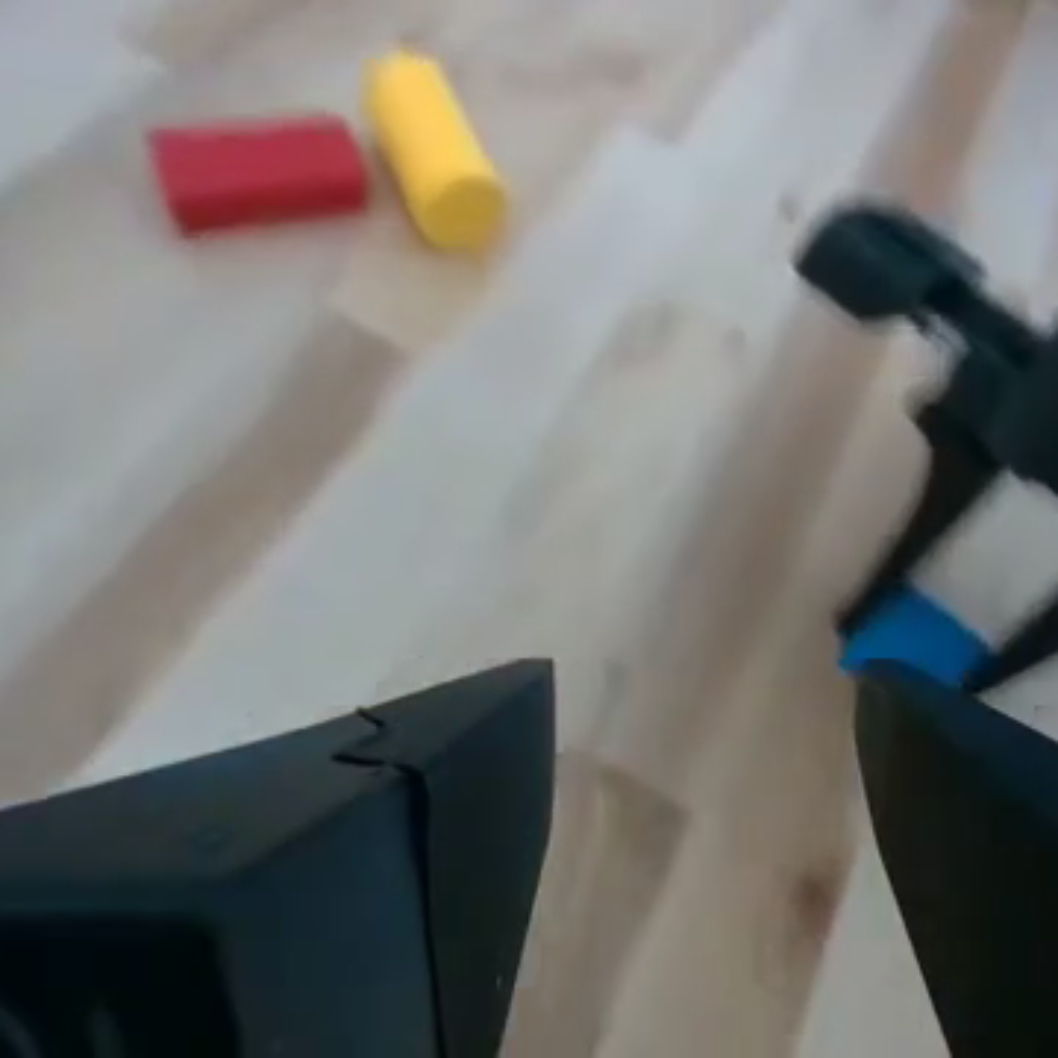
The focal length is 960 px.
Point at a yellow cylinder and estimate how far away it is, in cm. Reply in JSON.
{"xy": [439, 163], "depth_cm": 29.4}
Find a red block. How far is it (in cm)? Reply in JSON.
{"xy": [274, 171], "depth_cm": 29.1}
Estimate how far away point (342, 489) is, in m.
0.261
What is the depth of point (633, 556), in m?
0.275
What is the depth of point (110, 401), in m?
0.256
